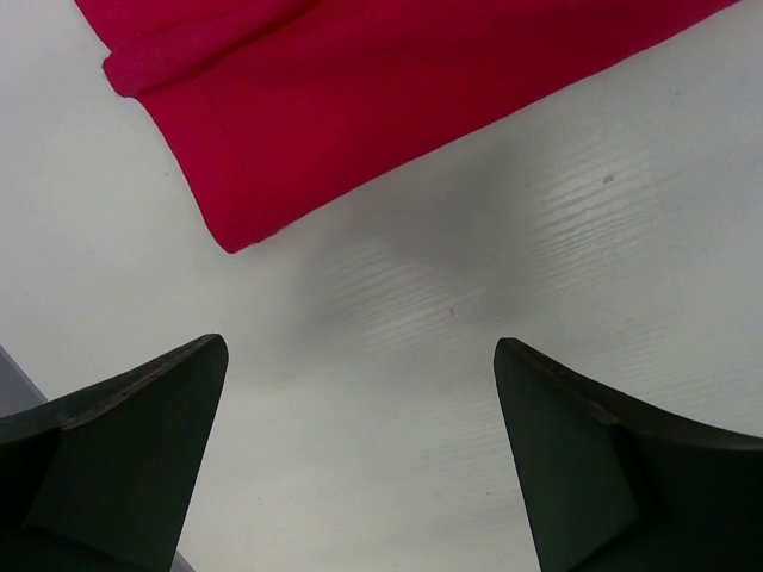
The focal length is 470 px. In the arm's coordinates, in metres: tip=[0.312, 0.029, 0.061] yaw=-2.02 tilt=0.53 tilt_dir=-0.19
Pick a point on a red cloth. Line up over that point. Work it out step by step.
Red cloth: at (284, 101)
Spot straight below the gripper: (380, 293)
Gap right in the picture ≈ -0.033 m
Gap up in the picture ≈ 0.073 m
Picture right, in the arm's axes = (cos(yaw), sin(yaw)) = (cos(-2.02), sin(-2.02)) = (-0.434, -0.901)
Picture up, in the arm's axes = (-sin(yaw), cos(yaw)) = (0.901, -0.434)
Move = gap right · picture right + gap up · picture up = -0.033 · (-0.434, -0.901) + 0.073 · (0.901, -0.434) = (0.080, -0.002) m
Target = tip + move = (0.312, 0.029) + (0.080, -0.002) = (0.392, 0.027) m
Distance to move = √(0.080² + (-0.002)²) = 0.080 m
Lined up already (within 0.02 m)? 0.080 ≥ 0.02, so no
